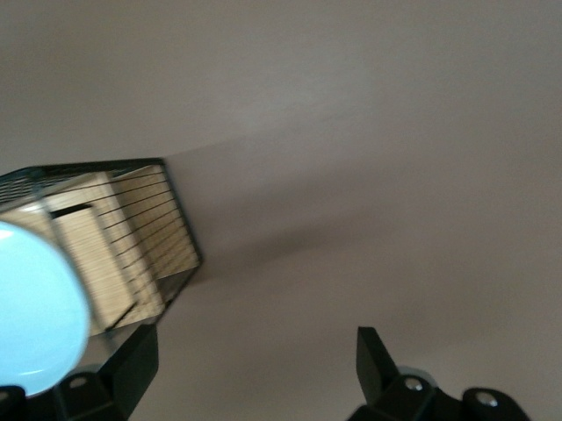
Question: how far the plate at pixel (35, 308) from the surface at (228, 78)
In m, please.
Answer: I'd say 0.339 m.

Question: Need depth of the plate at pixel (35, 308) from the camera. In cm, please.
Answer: It's roughly 31.5 cm from the lens.

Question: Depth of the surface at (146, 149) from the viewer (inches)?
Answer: The surface at (146, 149) sits about 18.4 in away.

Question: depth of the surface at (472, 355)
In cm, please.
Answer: 51.7 cm from the camera.

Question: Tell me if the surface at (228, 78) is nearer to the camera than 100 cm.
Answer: yes

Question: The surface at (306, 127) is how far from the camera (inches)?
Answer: That's 18.0 in.

